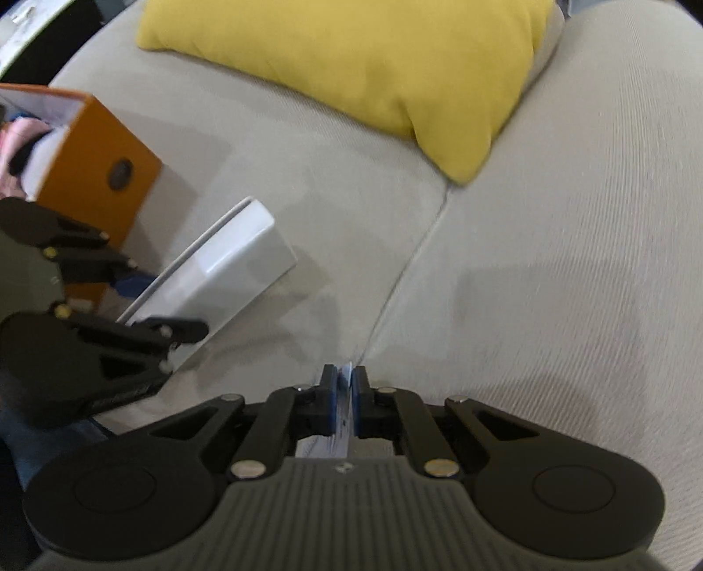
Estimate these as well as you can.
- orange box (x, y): (95, 163)
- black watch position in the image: Not visible
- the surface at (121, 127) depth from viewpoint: 156 millimeters
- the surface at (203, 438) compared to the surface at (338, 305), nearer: The surface at (203, 438)
